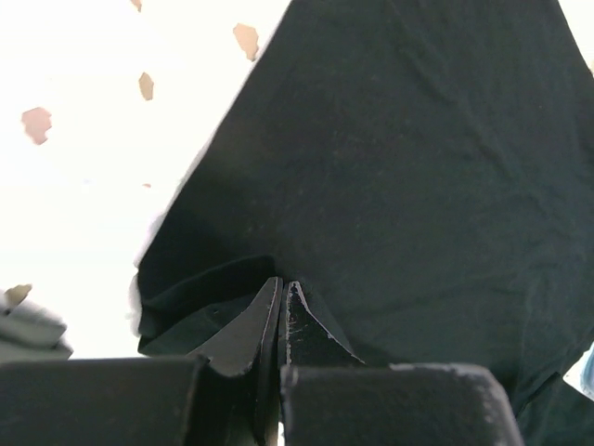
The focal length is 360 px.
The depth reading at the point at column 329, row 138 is twenty-three centimetres.
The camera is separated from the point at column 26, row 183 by sixteen centimetres.
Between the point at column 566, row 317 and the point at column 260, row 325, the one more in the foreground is the point at column 260, row 325.
